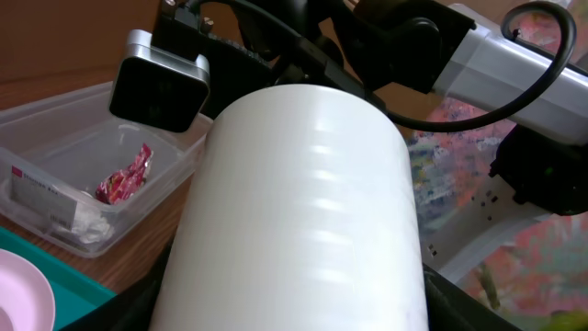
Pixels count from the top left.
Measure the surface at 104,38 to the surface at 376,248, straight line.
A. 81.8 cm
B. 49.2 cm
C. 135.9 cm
A
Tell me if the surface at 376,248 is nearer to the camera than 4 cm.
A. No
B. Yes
A
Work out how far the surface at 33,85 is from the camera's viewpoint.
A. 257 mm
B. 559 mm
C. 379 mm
B
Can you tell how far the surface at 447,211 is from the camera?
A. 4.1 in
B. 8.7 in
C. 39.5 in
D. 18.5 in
C
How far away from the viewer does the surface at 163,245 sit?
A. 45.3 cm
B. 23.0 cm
A
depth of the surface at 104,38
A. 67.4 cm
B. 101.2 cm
A
